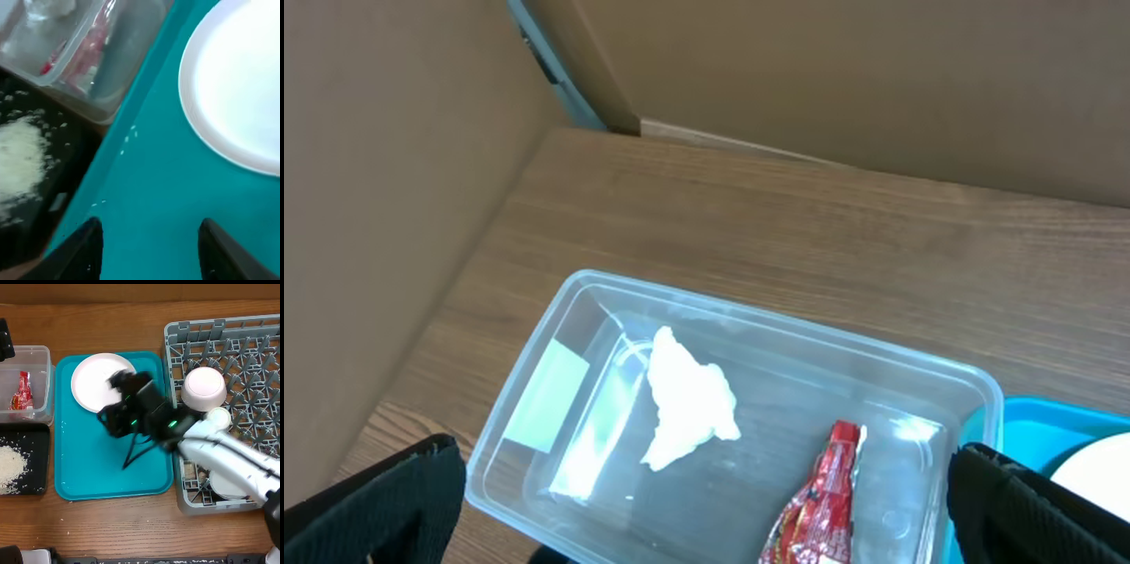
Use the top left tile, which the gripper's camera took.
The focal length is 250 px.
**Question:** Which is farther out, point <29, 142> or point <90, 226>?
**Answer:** point <29, 142>

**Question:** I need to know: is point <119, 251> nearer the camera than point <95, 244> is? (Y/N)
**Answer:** N

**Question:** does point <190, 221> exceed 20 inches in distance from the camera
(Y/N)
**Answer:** N

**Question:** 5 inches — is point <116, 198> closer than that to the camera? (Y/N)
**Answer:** N

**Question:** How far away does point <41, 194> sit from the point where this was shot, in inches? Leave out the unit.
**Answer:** 12.4

